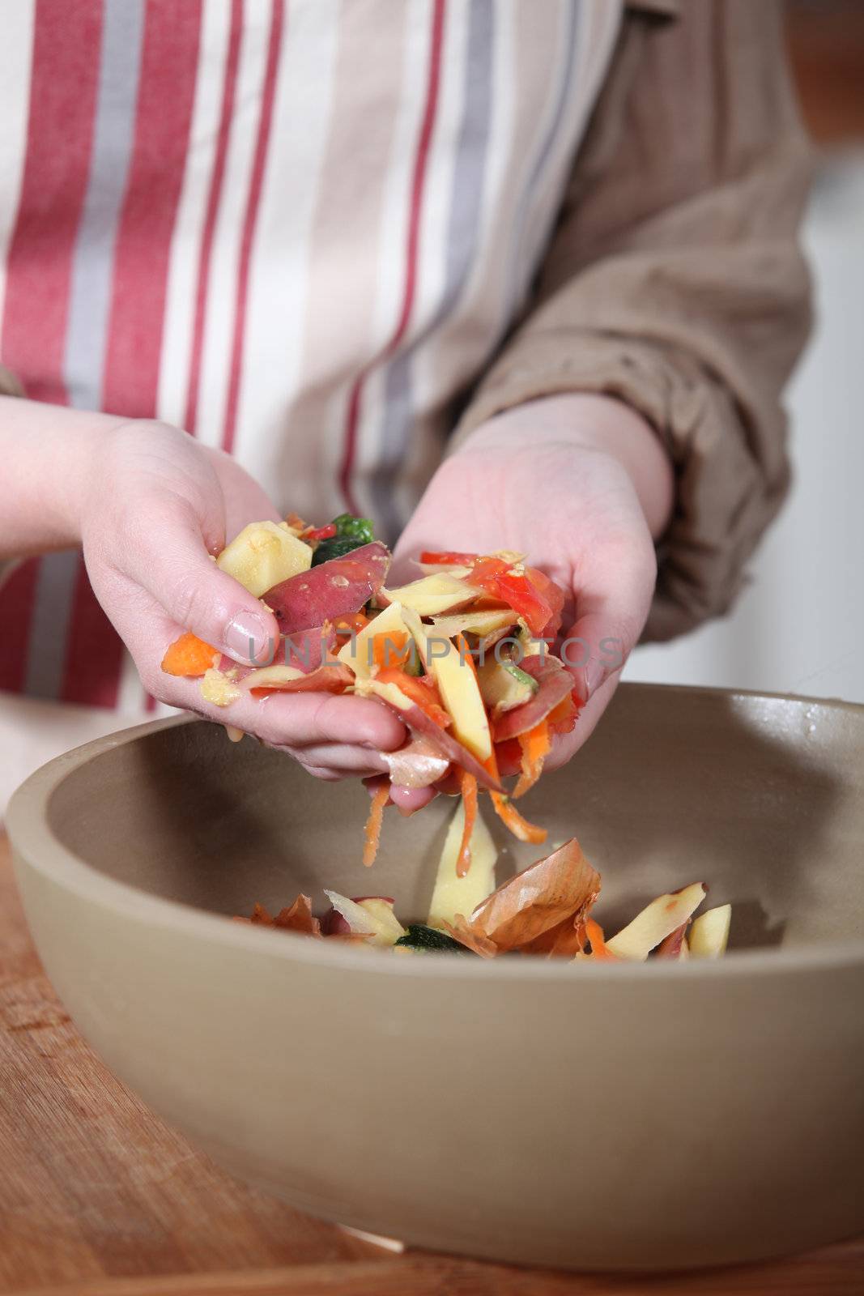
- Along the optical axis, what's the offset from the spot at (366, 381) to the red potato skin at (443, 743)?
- Approximately -30.5 cm
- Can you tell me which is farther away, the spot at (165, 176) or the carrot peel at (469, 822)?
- The spot at (165, 176)
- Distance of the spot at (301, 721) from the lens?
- Approximately 56.6 cm
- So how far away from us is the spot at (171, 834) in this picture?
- Approximately 61.4 cm
